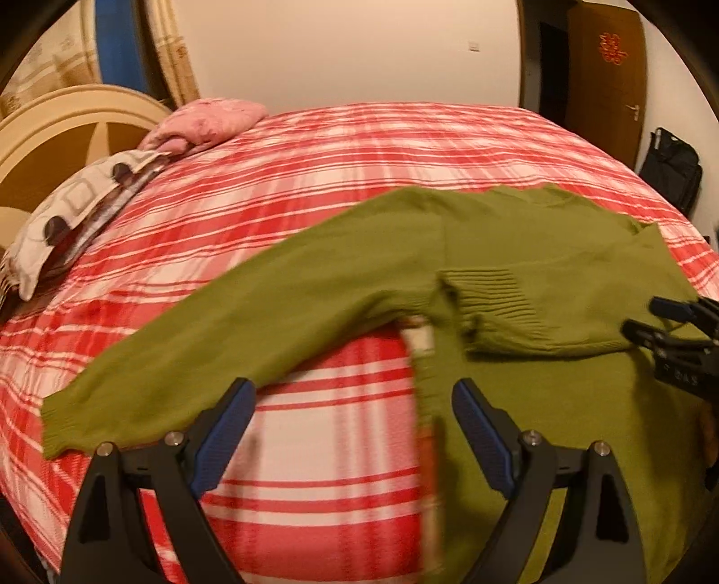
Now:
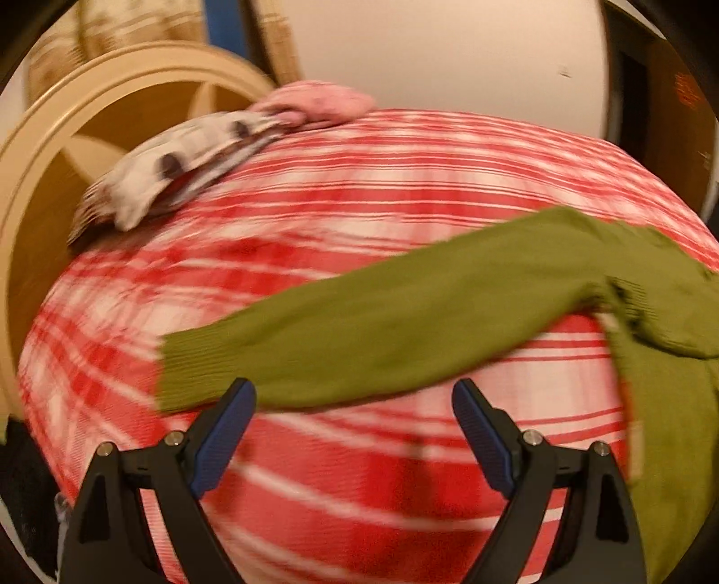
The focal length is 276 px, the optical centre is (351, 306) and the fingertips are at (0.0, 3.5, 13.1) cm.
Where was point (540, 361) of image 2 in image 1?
[290, 410]
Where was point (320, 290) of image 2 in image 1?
[122, 348]
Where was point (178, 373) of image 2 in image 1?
[50, 429]
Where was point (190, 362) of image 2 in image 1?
[55, 419]
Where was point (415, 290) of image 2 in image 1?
[182, 338]
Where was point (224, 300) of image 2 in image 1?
[77, 363]
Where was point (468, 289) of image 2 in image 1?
[228, 329]
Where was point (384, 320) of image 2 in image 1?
[152, 373]
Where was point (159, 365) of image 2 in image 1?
[43, 423]
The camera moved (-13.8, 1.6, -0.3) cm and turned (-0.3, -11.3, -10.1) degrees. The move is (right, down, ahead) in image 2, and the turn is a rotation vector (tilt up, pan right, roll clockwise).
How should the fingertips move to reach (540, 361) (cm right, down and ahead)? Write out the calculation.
Same point in image 1: (290, 410)
Lens distortion: too large to triangulate
Depth by eye ≈ 15.0 cm
Right of the camera ≈ 12.7 cm
Down from the camera ≈ 3.7 cm
From the fingertips = (right, down, depth) - fingertips = (12.7, 3.7, 15.0) - (0.0, 3.5, 13.1) = (12.7, 0.2, 1.9) cm
Between the fingers? no
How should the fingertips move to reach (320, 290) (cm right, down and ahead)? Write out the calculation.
Same point in image 1: (122, 348)
Lens distortion: too large to triangulate
Depth by eye ≈ 21.4 cm
Right of the camera = (x - centre x) · depth / focal length = (320 - 351) · 21.4 / 276 = -2.4 cm
Down from the camera = (y - centre y) · depth / focal length = (290 - 306) · 21.4 / 276 = -1.2 cm
From the fingertips = (right, down, depth) - fingertips = (-2.4, -1.2, 21.4) - (0.0, 3.5, 13.1) = (-2.4, -4.7, 8.3) cm
Between the fingers? no
